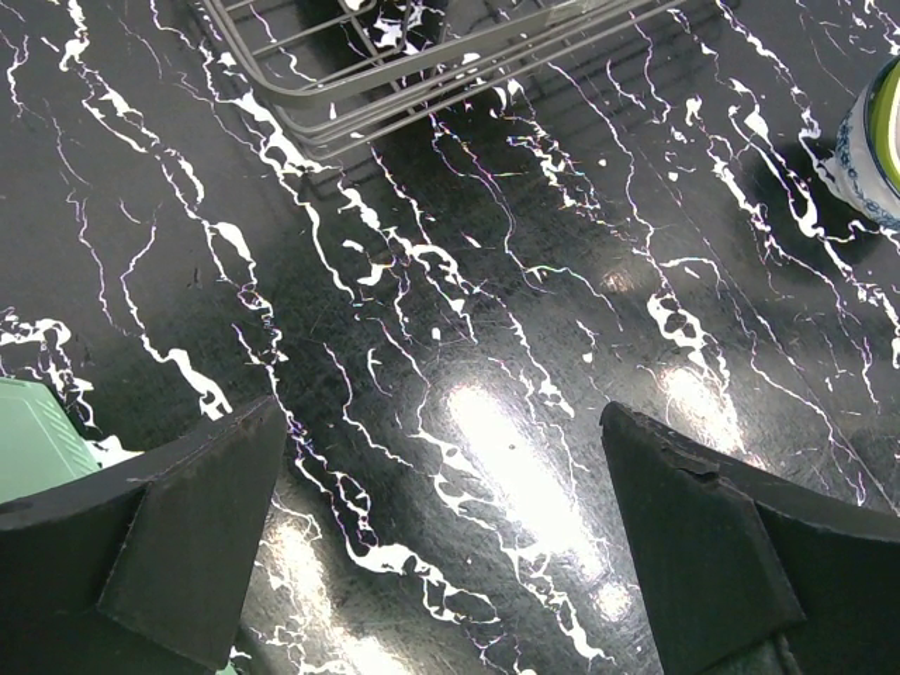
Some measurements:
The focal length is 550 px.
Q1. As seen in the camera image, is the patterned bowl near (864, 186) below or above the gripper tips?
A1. above

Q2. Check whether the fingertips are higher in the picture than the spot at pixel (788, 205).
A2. no

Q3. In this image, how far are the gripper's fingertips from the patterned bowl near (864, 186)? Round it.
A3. 33cm

